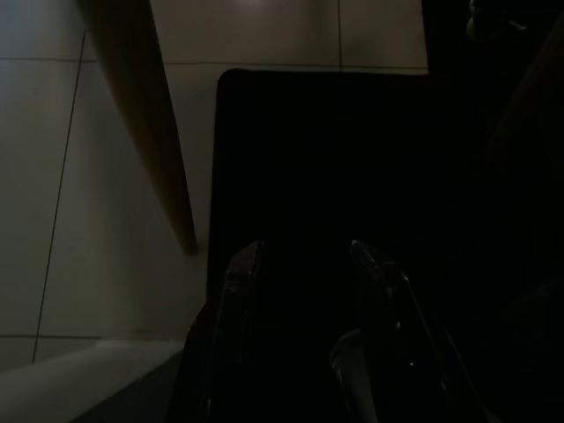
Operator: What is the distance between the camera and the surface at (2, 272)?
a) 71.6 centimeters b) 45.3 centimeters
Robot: a) 71.6 centimeters
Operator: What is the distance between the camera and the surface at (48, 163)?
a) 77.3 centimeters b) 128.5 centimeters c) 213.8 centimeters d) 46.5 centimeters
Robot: a) 77.3 centimeters
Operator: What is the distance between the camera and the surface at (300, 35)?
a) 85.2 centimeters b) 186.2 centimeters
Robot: a) 85.2 centimeters
